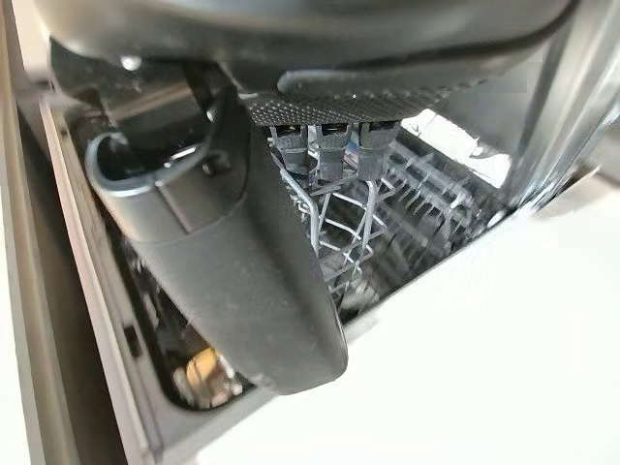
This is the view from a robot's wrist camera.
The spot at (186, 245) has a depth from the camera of 2.2 in.
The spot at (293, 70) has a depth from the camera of 1.9 in.
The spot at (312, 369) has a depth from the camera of 3.4 in.
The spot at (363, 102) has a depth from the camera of 2.4 in.
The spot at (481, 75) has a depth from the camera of 2.0 in.
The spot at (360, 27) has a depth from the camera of 1.8 in.
